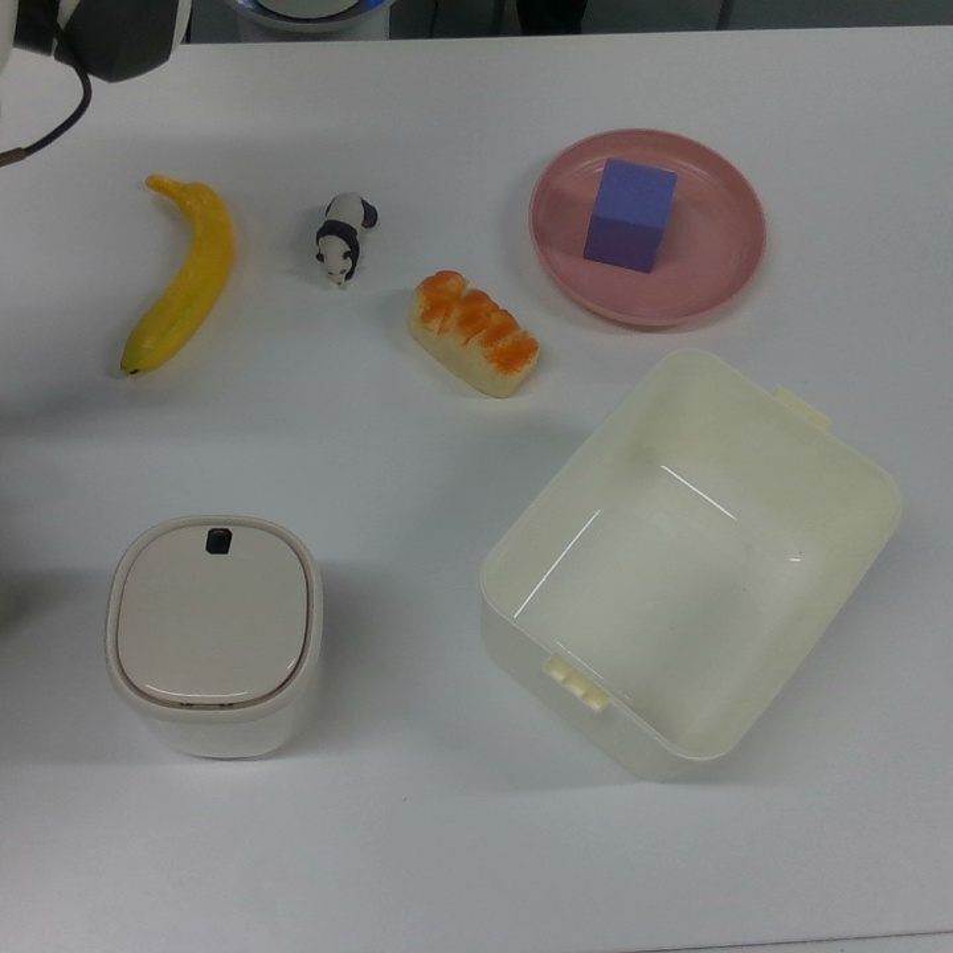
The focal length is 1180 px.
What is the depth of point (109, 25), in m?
0.632
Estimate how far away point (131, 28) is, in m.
0.633
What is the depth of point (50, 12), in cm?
62.7
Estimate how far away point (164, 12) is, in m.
0.640
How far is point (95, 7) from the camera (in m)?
0.625
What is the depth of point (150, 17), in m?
0.636
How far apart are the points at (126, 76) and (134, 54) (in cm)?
2.7
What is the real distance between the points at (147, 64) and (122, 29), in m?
0.033
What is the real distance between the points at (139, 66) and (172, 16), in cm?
3.6
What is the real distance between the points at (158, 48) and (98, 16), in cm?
3.9
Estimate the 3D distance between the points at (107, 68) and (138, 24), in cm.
3.7
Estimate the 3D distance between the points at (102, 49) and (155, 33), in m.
0.030
